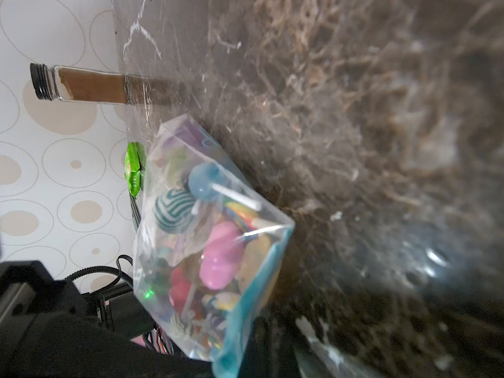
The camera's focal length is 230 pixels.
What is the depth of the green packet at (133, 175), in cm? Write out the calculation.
Real size ≈ 9.1 cm
Edges: (132, 195), (136, 142)
Size in the image = sqrt((136 - 132)^2 + (195 - 142)^2) = 53 px
Distance = focal length * real size / size in the image = 230 * 9.1 / 53 = 39.5 cm
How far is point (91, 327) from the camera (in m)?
0.096
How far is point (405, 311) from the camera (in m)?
0.053
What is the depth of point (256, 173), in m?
0.096
